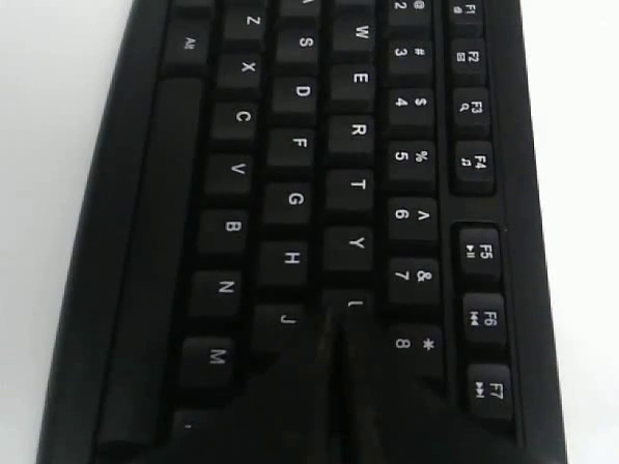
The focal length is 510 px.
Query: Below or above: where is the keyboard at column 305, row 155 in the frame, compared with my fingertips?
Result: above
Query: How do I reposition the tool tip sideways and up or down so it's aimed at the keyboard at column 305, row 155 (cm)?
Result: 0.9 cm left and 3.9 cm up
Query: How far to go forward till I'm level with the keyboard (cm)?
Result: 5.8 cm
